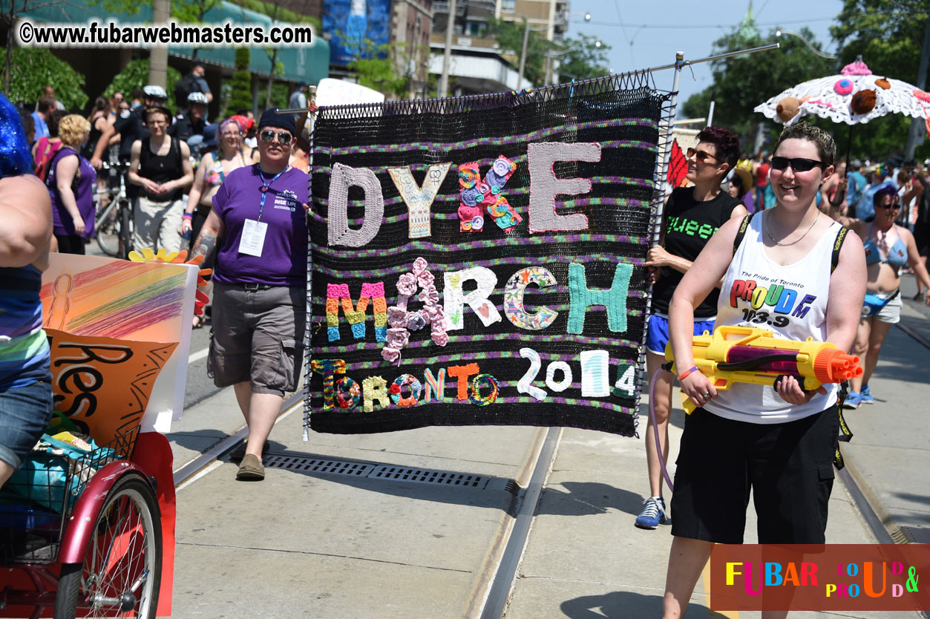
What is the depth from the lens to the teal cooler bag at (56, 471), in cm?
292.2
